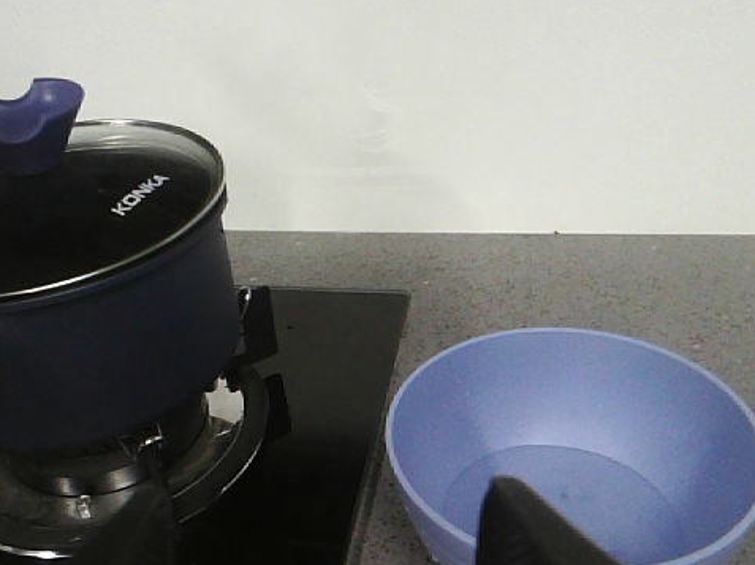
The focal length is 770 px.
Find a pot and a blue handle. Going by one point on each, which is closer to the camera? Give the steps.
Pot: at (49, 284), depth ≈ 30.4 cm
Blue handle: at (21, 133), depth ≈ 34.0 cm
Depths: 30.4 < 34.0
Closer to the camera: pot
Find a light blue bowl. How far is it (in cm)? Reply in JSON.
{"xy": [630, 437], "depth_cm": 36.6}
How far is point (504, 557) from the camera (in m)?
0.102
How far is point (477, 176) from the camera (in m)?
0.607
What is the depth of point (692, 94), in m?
0.542
